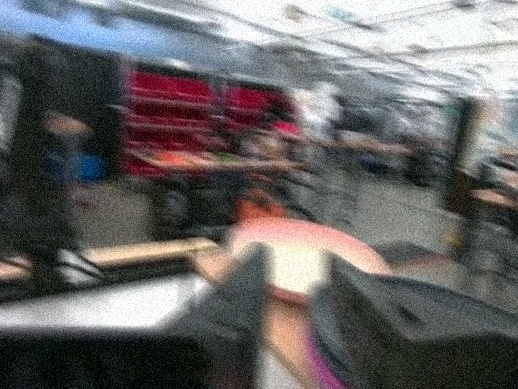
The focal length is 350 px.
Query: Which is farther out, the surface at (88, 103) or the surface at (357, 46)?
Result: In this photo, of the surface at (88, 103) and the surface at (357, 46), the more distant one is the surface at (357, 46).
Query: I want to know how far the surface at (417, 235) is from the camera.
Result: The z-distance from the camera to the surface at (417, 235) is 3.83 m.
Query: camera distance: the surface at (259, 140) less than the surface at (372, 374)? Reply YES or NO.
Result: NO.
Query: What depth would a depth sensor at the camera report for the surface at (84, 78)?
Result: The distance between the camera and the surface at (84, 78) comes out to 3.87 m.
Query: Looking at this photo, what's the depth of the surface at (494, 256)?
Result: In this image, the depth of the surface at (494, 256) is roughly 2.58 m.
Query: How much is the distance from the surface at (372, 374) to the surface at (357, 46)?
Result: The actual distance between the surface at (372, 374) and the surface at (357, 46) is close to 5.93 m.
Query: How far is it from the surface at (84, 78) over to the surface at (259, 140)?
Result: The distance separating the surface at (84, 78) and the surface at (259, 140) is roughly 2.08 m.
